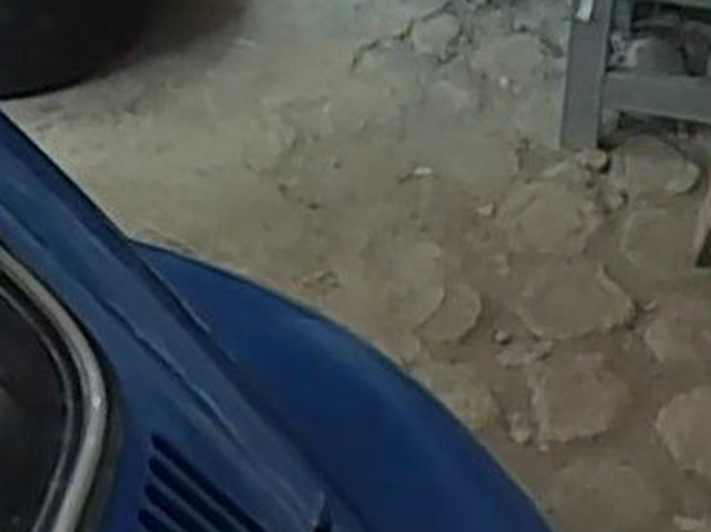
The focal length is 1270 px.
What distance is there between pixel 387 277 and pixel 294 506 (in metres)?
1.331

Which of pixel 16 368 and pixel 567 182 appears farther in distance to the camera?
pixel 567 182

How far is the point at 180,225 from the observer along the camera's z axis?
2125mm

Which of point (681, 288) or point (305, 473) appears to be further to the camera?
point (681, 288)

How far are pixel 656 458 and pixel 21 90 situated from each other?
1.356 metres

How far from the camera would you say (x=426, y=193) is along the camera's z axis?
2.205 metres

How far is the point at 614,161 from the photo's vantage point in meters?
2.195

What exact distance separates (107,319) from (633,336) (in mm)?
1345

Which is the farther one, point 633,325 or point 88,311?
point 633,325

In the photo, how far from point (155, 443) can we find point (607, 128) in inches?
67.77

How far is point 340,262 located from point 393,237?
0.100m

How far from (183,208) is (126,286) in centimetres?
144.0

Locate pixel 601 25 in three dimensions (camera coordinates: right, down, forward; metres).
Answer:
(0.405, -0.397, 2.057)

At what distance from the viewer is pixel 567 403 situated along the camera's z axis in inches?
72.24

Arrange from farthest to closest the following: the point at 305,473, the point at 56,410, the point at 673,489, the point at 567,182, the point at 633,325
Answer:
the point at 567,182 → the point at 633,325 → the point at 673,489 → the point at 305,473 → the point at 56,410

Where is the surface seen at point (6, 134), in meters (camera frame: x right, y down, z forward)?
(-0.198, -0.076, 0.754)

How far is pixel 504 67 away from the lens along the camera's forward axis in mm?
2418

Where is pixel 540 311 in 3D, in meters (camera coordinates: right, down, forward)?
(0.286, 0.071, 1.942)

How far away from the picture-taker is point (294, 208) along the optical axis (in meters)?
2.195

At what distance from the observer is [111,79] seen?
244.2 centimetres

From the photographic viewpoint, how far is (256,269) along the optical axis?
2.056 meters

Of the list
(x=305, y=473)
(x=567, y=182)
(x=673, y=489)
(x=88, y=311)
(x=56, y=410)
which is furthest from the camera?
(x=567, y=182)

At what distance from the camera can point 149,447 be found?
60.8cm
